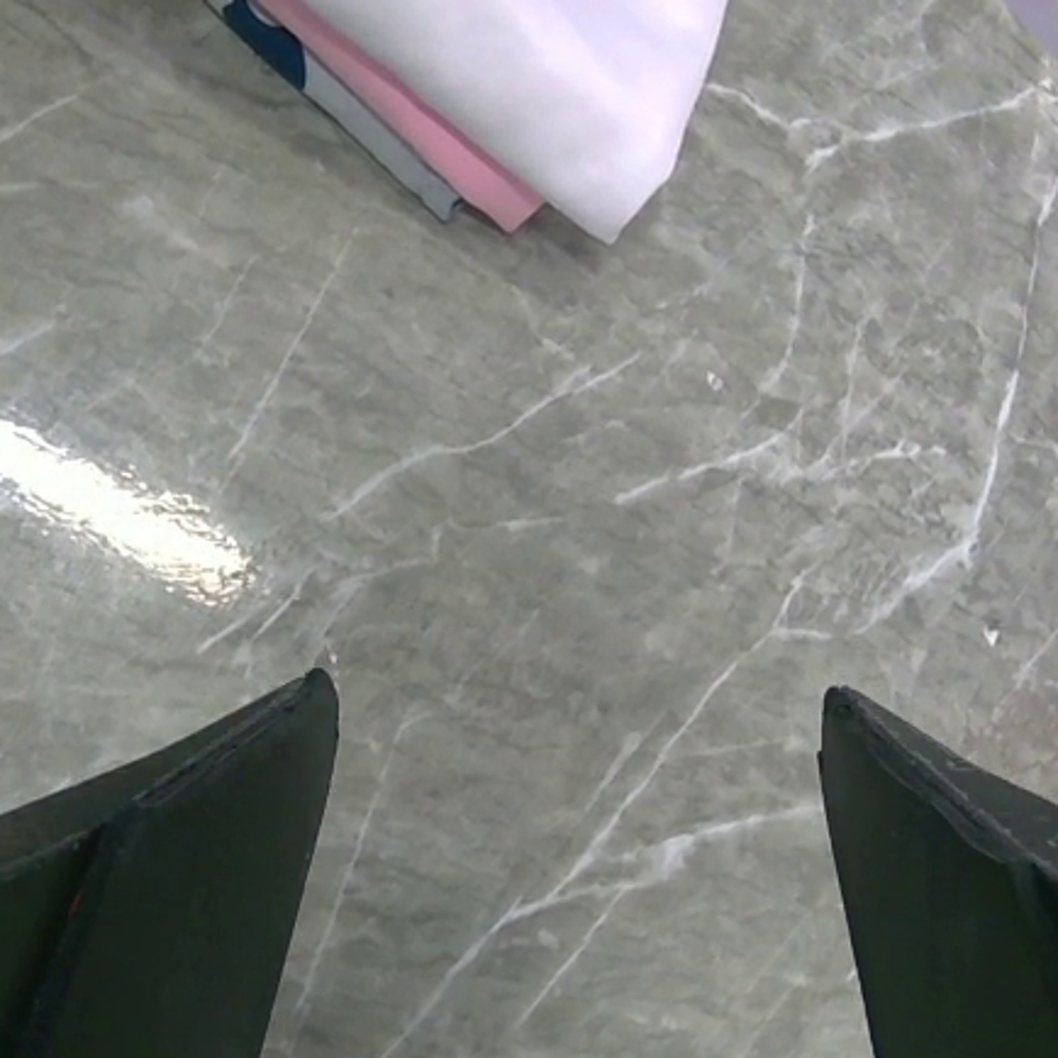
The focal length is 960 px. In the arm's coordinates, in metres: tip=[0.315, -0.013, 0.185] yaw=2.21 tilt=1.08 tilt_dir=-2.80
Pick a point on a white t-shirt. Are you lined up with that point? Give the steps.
White t-shirt: at (569, 74)
Spot straight below the gripper: (335, 706)
Error right in the image: about 0.038 m
Error up in the image: about 0.176 m
Image right, in the arm's axes = (cos(yaw), sin(yaw)) = (cos(2.21), sin(2.21)) = (-0.597, 0.803)
Image up, in the arm's axes = (-sin(yaw), cos(yaw)) = (-0.803, -0.597)
Move = error right * image right + error up * image up = 0.038 * (-0.597, 0.803) + 0.176 * (-0.803, -0.597) = (-0.164, -0.075) m
Goal = tip + move = (0.315, -0.013) + (-0.164, -0.075) = (0.151, -0.088) m
Distance to move = sqrt((-0.164)^2 + (-0.075)^2) = 0.180 m
Lined up (within 0.02 m)? 0.180 >= 0.02, so no
